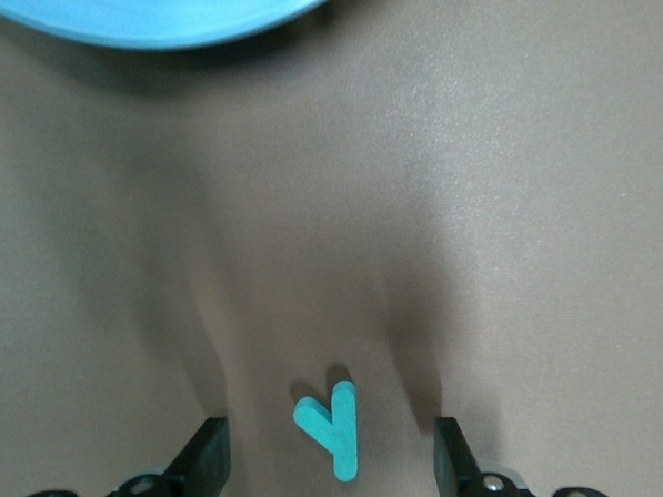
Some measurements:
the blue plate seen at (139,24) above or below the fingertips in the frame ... above
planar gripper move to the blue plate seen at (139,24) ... 5.1 centimetres to the left, then 13.5 centimetres up
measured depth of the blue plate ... 12.0 centimetres
